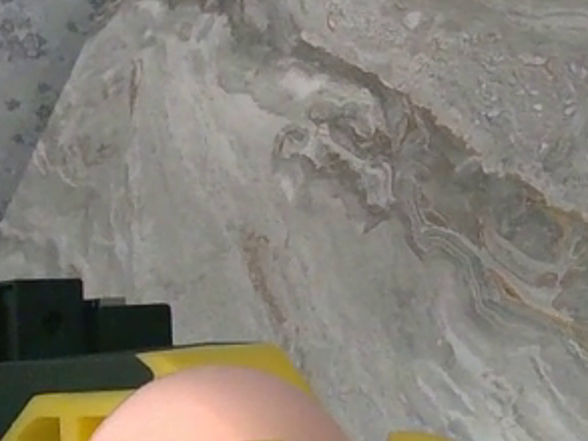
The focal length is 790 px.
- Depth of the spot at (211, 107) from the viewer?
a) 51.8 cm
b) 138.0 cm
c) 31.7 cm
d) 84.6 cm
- a) 51.8 cm
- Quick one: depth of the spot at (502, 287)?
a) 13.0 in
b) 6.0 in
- a) 13.0 in
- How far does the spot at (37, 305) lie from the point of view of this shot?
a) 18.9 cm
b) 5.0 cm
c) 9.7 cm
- a) 18.9 cm
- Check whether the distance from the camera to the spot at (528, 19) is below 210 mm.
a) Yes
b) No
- b) No
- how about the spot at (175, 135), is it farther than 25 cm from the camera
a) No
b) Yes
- b) Yes
